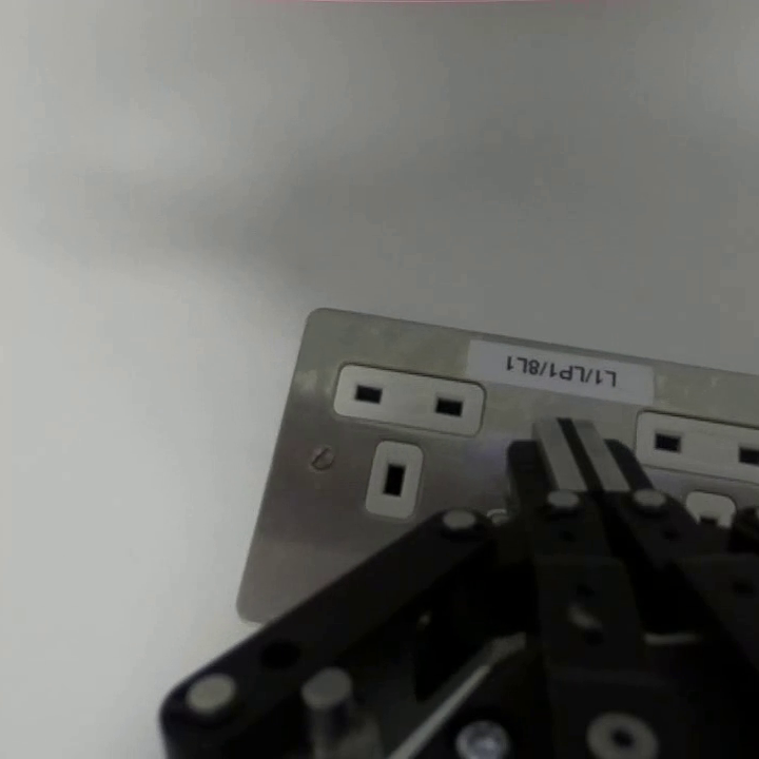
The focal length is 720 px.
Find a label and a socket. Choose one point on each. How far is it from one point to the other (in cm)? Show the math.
Label: pixel (510, 365), depth ≈ 19.9 cm
Socket: pixel (683, 444), depth ≈ 19.1 cm
Difference in the image plane ≈ 4.9 cm
Depth difference = 19.9 - 19.1 = 0.8 cm
Total distance = √(difference in the image plane² + depth difference²) = √(4.9² + 0.8²) = 5.0 cm
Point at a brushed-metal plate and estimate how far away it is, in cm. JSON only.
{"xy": [318, 533], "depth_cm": 18.2}
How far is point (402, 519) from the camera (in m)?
0.18
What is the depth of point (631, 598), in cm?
9.3
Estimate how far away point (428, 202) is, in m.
0.22
